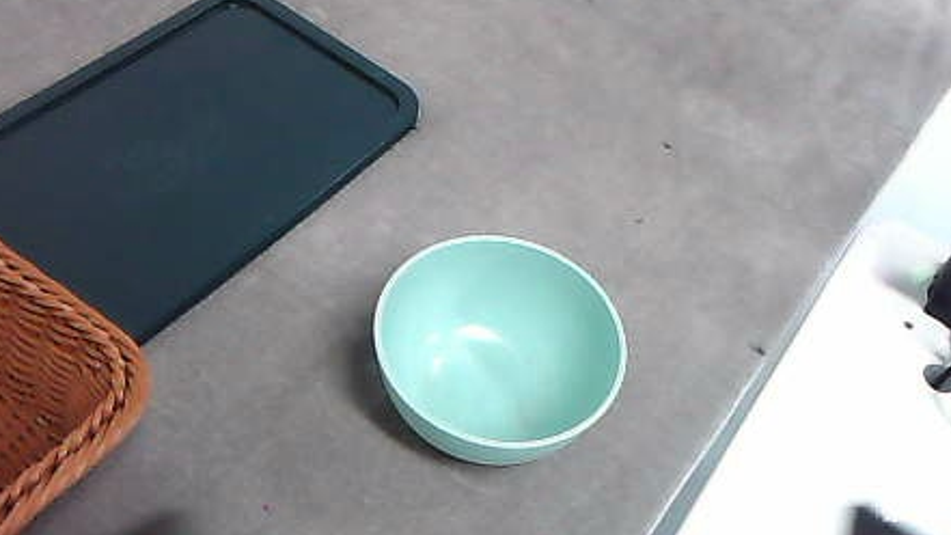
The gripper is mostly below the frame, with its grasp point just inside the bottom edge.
Q: Is the wicker basket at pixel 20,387 on the gripper's right or left side?
A: Left
Q: Give me the fingertip distance to the bowl at pixel 499,344. Write numbers in words.
A: Thirty-nine centimetres
Q: Would the wicker basket remain out ahead of the end effector after it moves 60 centimetres forward?
A: No
